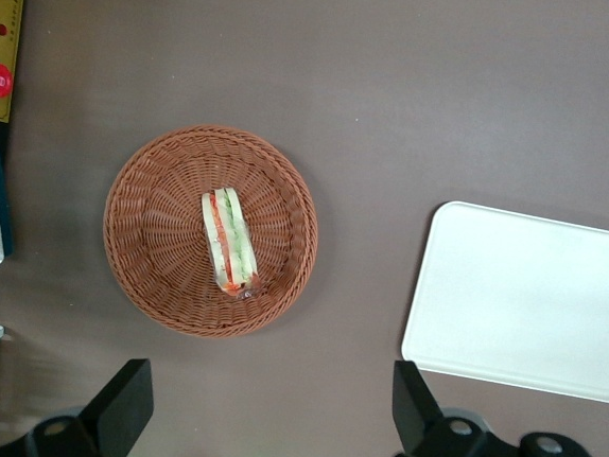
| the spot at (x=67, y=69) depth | 22.9 in |
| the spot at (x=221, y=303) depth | 24.0 in |
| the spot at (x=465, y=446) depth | 3.8 in |
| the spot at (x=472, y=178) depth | 23.6 in |
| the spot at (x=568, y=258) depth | 24.2 in |
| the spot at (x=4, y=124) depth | 22.1 in |
